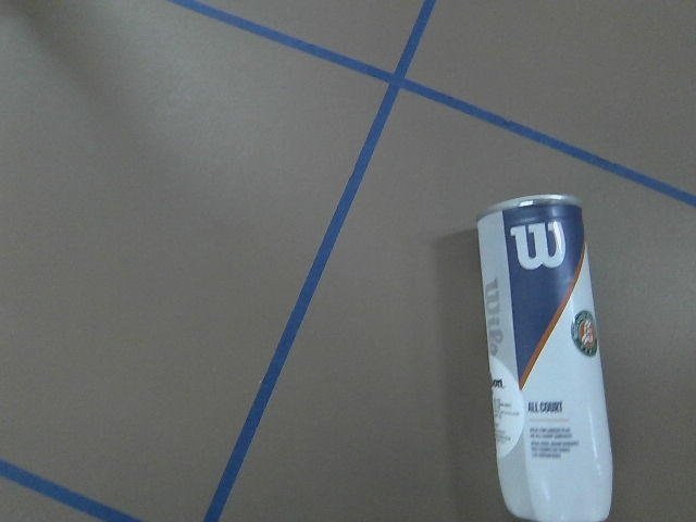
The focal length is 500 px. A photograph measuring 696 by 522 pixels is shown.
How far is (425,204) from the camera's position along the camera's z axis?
428mm

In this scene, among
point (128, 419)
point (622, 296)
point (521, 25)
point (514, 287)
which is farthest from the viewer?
point (521, 25)

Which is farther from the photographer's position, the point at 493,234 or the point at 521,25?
the point at 521,25

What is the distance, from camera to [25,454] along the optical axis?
368 mm

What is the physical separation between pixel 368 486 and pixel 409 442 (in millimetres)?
45

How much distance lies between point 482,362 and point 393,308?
0.083 meters

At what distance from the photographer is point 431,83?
1.485ft

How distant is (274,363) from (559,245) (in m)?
0.226

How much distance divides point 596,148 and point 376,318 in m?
0.251

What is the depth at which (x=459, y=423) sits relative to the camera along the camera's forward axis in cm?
39.3

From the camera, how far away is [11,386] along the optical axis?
14.84 inches

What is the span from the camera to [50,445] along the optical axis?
1.215 ft

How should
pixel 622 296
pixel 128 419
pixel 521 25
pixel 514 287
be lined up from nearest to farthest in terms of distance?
pixel 514 287 → pixel 128 419 → pixel 622 296 → pixel 521 25

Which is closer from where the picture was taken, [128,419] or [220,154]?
[128,419]

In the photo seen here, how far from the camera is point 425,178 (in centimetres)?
43.3

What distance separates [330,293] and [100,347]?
18.1 cm

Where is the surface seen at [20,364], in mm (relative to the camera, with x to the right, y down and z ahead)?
(-248, 77, 381)

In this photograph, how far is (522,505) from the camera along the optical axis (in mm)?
343

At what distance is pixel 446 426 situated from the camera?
39.1 centimetres

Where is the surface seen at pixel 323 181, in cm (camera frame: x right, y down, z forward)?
(-2.1, -6.9, 42.6)

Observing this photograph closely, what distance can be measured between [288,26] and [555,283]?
1.050 feet

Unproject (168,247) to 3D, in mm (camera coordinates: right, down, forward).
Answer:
(-145, -13, 406)

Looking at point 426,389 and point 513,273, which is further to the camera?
point 426,389
